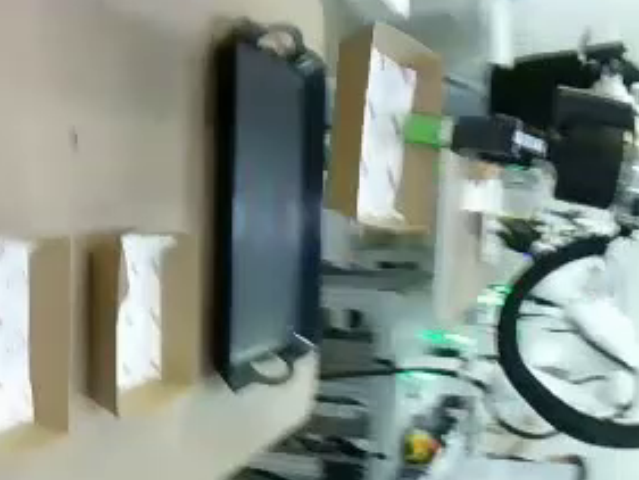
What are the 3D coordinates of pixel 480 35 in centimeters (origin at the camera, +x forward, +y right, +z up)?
(411.0, 83.7, 105.8)

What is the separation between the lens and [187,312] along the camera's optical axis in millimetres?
746

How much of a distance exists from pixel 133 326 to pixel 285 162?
365mm

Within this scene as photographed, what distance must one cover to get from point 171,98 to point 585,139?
14.25 inches

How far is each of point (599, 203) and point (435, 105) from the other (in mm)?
152

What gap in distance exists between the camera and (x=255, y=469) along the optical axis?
2740mm

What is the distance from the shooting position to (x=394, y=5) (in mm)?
1597

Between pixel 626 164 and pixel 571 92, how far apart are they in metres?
0.070

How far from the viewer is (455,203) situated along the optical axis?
8.351 ft

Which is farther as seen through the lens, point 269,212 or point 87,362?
point 269,212

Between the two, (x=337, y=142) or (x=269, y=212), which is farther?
(x=269, y=212)

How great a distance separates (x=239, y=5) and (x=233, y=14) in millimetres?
22

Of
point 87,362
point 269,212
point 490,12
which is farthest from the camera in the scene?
point 490,12

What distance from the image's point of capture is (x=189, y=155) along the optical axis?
2.528 ft

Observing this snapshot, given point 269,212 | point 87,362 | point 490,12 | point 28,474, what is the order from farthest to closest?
point 490,12
point 269,212
point 87,362
point 28,474

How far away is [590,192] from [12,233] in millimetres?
418

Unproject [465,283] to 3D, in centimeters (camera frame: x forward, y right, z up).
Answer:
(269.6, 48.3, -13.8)

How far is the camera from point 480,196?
9.263ft

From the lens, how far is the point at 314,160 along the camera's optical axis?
106.2 centimetres

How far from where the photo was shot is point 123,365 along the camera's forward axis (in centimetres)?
66.7

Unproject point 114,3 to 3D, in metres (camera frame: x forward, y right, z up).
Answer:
(0.635, -0.162, 0.194)

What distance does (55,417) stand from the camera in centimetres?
54.4

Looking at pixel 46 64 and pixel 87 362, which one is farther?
pixel 87 362
